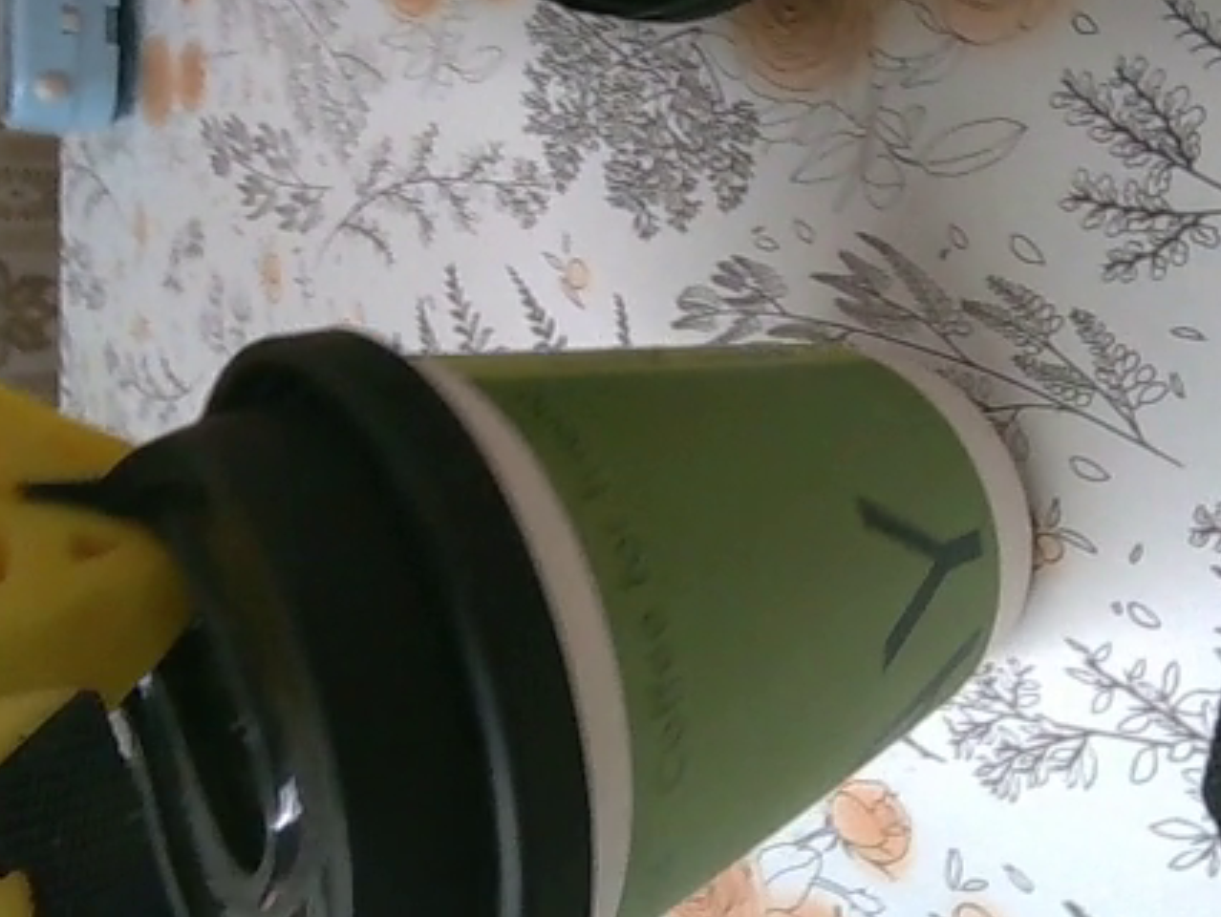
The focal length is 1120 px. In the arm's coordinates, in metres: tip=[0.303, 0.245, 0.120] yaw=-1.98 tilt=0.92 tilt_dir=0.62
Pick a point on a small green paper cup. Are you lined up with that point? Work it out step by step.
Small green paper cup: pixel (792, 568)
Spot straight below the gripper: (1208, 530)
Error right in the picture ≈ -0.020 m
Error up in the picture ≈ 0.004 m
Picture right, in the arm's axes = (cos(yaw), sin(yaw)) = (cos(-1.98), sin(-1.98)) = (-0.398, -0.917)
Picture up, in the arm's axes = (-sin(yaw), cos(yaw)) = (0.917, -0.398)
Move = error right × picture right + error up × picture up = -0.020 × (-0.398, -0.917) + 0.004 × (0.917, -0.398) = (0.012, 0.017) m
Target = tip + move = (0.303, 0.245) + (0.012, 0.017) = (0.315, 0.262) m
Distance to move = √(0.012² + 0.017²) = 0.021 m
Lined up (within 0.02 m)? 0.021 ≥ 0.02, so no
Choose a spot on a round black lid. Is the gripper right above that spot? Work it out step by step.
Round black lid: pixel (348, 683)
Spot straight below the gripper: (1208, 530)
Error right in the picture ≈ -0.024 m
Error up in the picture ≈ 0.003 m
Picture right, in the arm's axes = (cos(yaw), sin(yaw)) = (cos(-1.98), sin(-1.98)) = (-0.398, -0.917)
Picture up, in the arm's axes = (-sin(yaw), cos(yaw)) = (0.917, -0.398)
Move = error right × picture right + error up × picture up = -0.024 × (-0.398, -0.917) + 0.003 × (0.917, -0.398) = (0.012, 0.021) m
Target = tip + move = (0.303, 0.245) + (0.012, 0.021) = (0.315, 0.266) m
Distance to move = √(0.012² + 0.021²) = 0.024 m
Lined up (within 0.02 m)? 0.024 ≥ 0.02, so no
